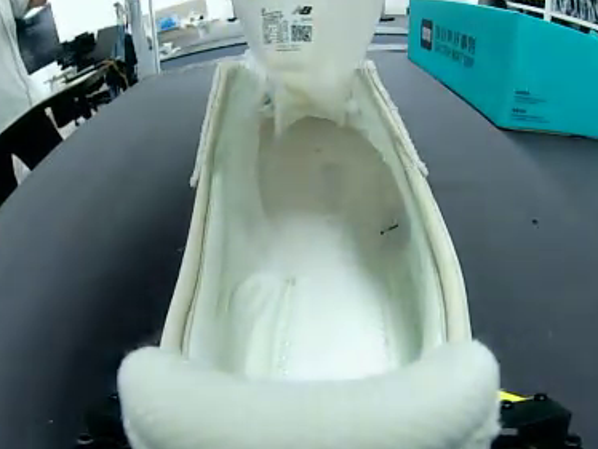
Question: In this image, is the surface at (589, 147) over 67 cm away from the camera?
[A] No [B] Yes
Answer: A

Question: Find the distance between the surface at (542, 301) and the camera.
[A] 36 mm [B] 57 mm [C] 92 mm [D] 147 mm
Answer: D

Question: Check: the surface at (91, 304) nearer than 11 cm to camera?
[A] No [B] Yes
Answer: A

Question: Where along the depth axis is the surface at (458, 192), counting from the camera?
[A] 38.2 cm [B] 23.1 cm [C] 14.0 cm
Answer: B

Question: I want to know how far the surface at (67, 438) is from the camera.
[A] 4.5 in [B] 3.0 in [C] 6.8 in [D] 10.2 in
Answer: A

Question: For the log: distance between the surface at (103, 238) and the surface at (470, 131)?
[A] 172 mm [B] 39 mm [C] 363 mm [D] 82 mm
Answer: C

